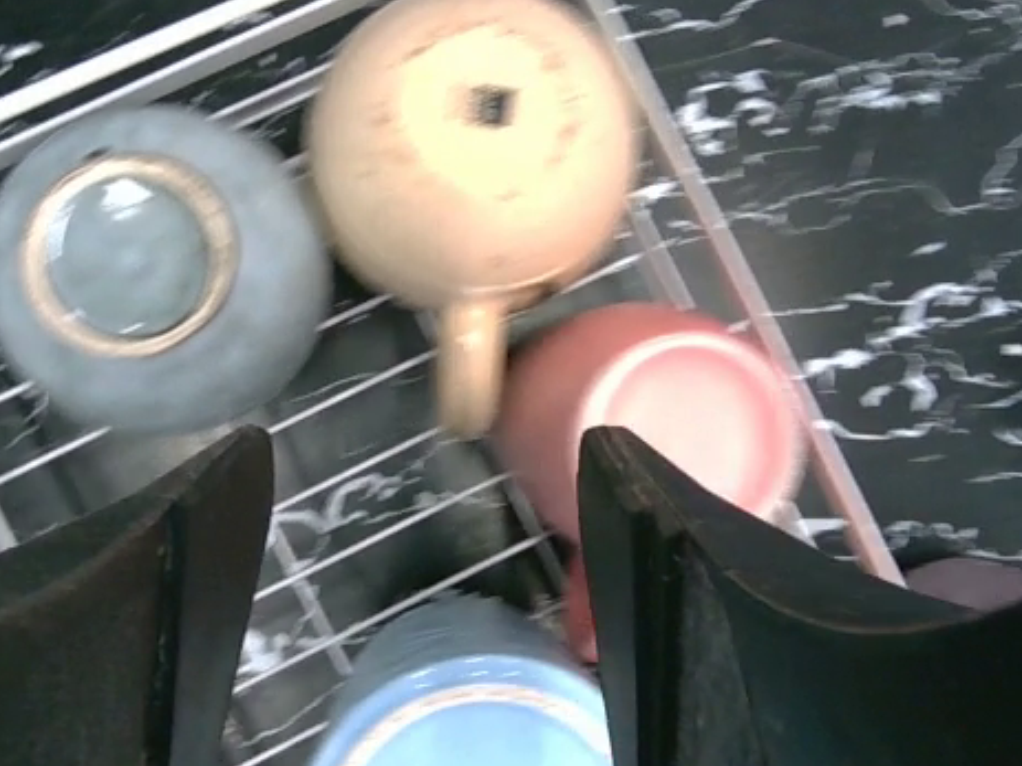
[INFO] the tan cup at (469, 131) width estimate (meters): 0.091
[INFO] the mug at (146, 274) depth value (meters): 0.225
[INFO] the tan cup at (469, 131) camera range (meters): 0.230
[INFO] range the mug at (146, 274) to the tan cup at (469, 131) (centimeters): 9.2
